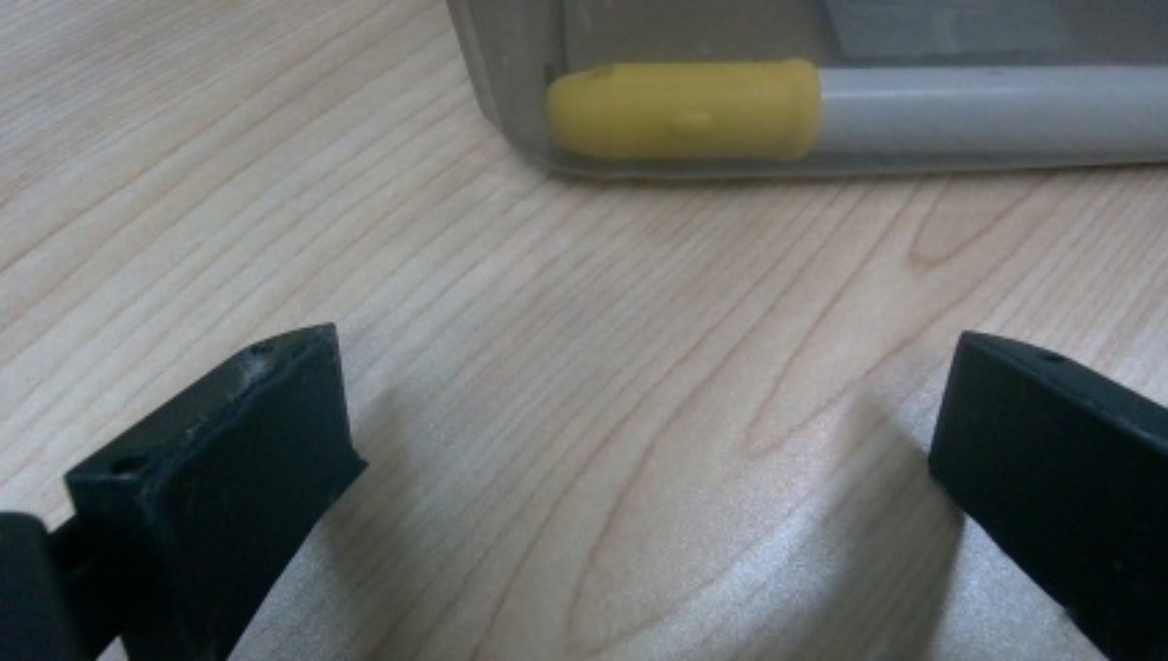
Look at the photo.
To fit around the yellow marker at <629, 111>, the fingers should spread 1.6 cm.
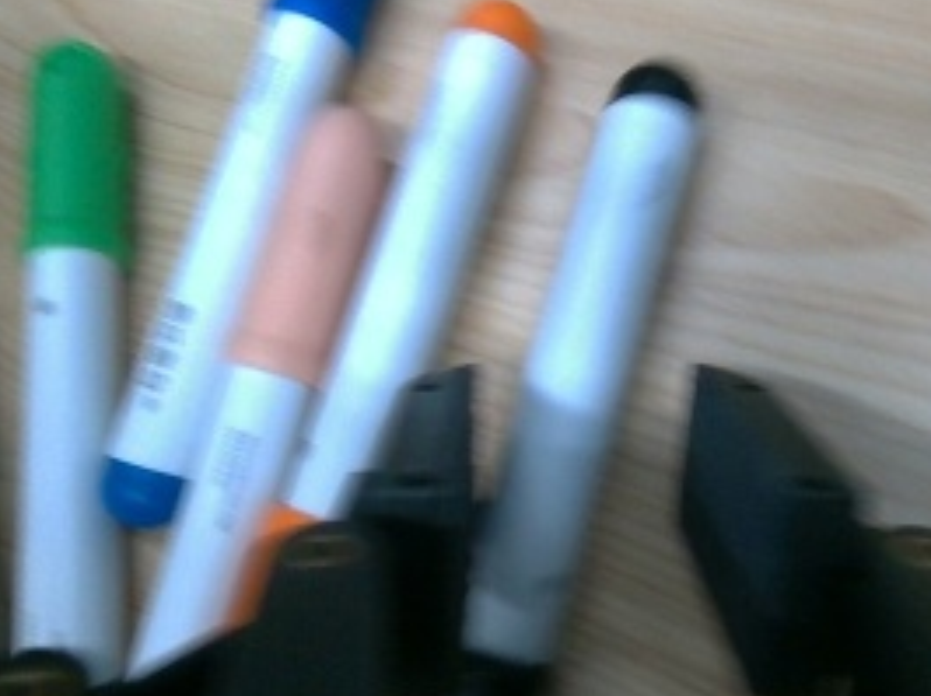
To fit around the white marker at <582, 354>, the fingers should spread 1.4 cm.
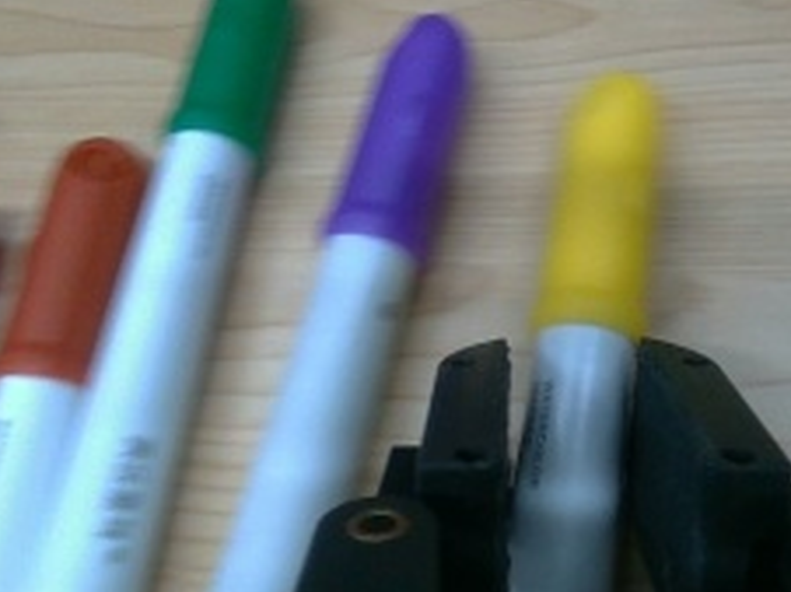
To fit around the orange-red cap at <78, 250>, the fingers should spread 1.4 cm.
